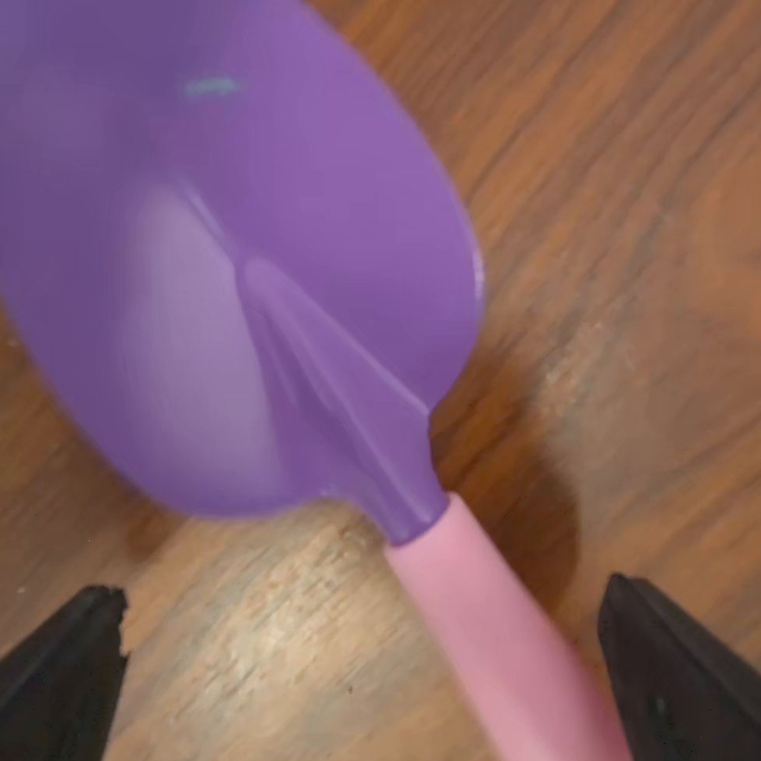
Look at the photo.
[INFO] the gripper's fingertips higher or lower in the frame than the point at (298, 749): higher
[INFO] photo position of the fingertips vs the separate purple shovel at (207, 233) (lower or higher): lower
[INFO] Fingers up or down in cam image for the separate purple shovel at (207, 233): up
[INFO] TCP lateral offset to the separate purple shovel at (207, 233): left: 3 centimeters
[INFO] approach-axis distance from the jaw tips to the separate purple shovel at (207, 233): 3 centimeters
